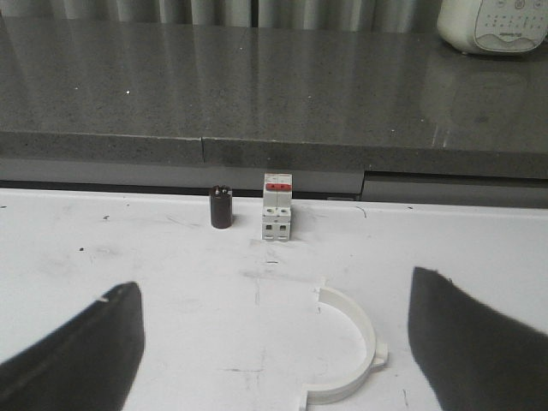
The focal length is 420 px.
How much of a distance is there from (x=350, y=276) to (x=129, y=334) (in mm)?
411

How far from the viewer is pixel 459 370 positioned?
9.2cm

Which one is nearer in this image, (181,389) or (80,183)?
(181,389)

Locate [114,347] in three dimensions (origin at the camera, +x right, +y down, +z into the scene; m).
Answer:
(-0.036, 0.035, 0.097)

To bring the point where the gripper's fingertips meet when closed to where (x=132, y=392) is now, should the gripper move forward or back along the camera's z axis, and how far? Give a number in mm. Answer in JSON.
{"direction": "forward", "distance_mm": 253}

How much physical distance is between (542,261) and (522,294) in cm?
7.6

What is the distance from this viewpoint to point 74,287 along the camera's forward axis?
1.533 feet

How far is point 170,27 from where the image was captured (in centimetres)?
105.9

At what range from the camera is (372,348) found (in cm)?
39.3

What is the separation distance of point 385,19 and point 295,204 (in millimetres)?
764

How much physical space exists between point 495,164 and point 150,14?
949 mm

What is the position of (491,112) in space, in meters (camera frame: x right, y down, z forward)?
(0.339, -0.128, 0.656)

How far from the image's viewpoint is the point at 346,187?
2.019 ft

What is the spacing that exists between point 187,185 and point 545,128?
20.64 inches

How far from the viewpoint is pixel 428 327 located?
10.6 centimetres

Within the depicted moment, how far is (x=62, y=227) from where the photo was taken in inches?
21.67

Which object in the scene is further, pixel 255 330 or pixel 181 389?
pixel 255 330

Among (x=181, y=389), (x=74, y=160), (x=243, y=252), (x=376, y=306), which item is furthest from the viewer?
(x=74, y=160)

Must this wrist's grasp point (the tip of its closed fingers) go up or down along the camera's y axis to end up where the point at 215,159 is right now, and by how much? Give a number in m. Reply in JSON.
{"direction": "up", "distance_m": 0.081}

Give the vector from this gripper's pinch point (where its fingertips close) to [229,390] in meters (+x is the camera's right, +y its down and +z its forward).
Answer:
(-0.040, 0.139, 0.257)

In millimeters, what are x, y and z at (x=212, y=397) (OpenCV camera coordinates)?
(-50, 174, 367)

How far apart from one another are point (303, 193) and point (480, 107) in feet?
1.042

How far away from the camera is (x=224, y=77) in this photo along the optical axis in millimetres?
761

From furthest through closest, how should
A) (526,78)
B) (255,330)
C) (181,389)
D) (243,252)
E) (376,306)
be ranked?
(526,78) → (243,252) → (376,306) → (255,330) → (181,389)

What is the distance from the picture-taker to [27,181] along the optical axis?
0.621 m

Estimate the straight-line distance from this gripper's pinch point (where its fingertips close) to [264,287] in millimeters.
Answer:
365

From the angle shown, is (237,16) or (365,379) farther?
(237,16)
